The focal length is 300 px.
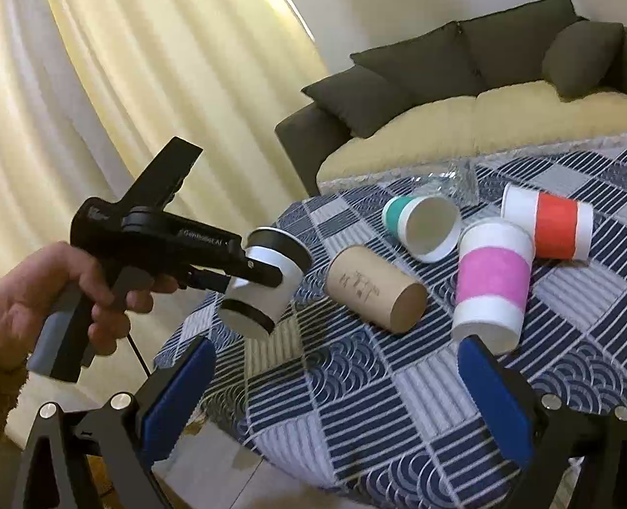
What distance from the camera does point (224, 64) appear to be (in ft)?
3.526

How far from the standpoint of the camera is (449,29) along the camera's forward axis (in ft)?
2.913

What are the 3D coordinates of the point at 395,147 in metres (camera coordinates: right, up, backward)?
(0.247, 0.328, -0.849)

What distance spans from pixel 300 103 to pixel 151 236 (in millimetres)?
1434

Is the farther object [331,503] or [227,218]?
[227,218]

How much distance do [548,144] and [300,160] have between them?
32.71 inches

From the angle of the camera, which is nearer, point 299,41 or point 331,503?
point 331,503

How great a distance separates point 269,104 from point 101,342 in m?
1.327

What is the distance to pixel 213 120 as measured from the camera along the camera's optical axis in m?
1.056

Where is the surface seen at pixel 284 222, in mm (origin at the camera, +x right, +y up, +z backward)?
(-66, 72, -671)

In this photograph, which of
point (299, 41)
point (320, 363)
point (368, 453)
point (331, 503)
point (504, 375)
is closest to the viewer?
point (504, 375)

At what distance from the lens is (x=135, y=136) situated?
80.8 cm

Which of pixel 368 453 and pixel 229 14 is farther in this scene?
pixel 229 14

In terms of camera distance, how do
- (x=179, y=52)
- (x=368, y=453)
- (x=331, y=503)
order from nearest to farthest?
(x=368, y=453)
(x=331, y=503)
(x=179, y=52)

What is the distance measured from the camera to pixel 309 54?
1457 millimetres

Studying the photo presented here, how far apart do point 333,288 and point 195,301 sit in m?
0.776

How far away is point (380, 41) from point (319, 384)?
1529 millimetres

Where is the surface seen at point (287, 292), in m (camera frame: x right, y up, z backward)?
(-0.024, -0.034, -0.267)

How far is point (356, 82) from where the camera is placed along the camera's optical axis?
1032mm

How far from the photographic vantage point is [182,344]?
458 millimetres

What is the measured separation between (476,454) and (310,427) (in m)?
0.140

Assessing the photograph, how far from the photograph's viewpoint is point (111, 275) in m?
0.185

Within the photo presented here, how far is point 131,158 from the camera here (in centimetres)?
80.6
